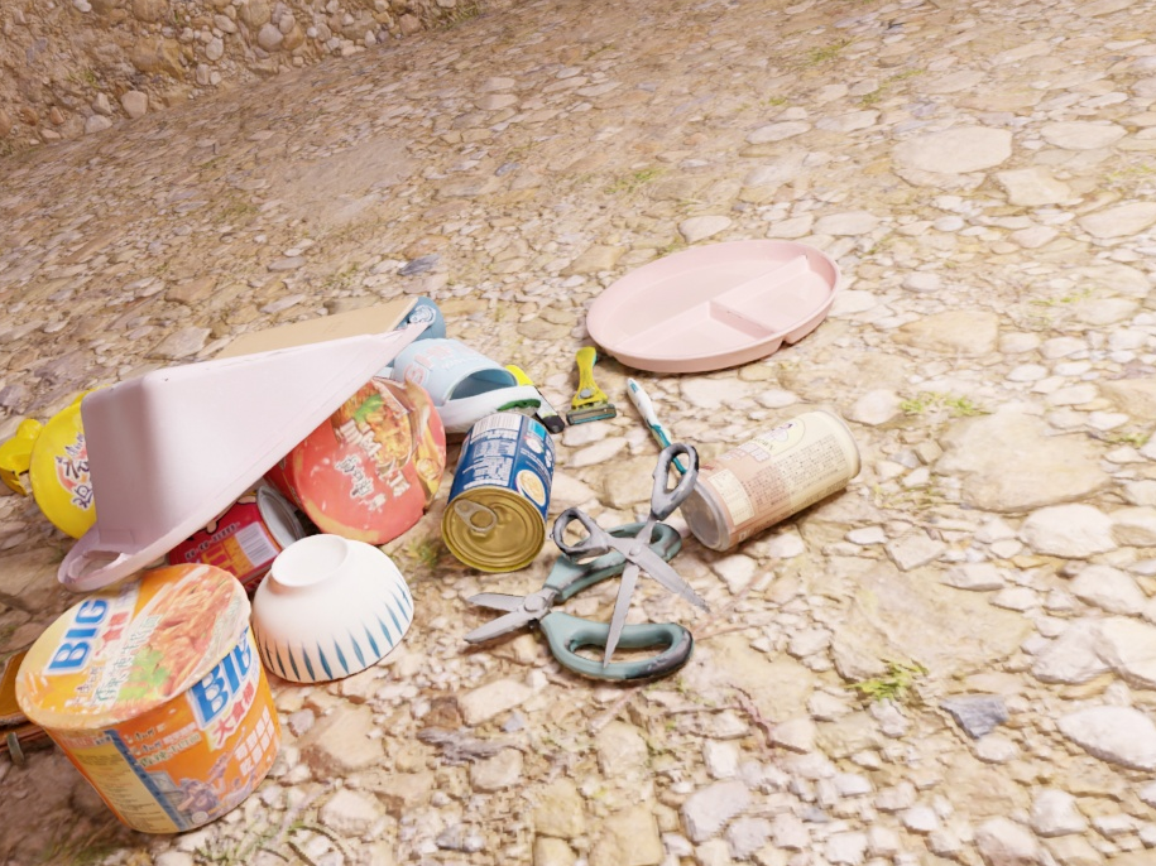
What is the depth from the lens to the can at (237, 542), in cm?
89.7
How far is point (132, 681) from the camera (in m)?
0.681
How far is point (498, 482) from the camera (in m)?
0.833
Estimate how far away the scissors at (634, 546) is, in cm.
75.6
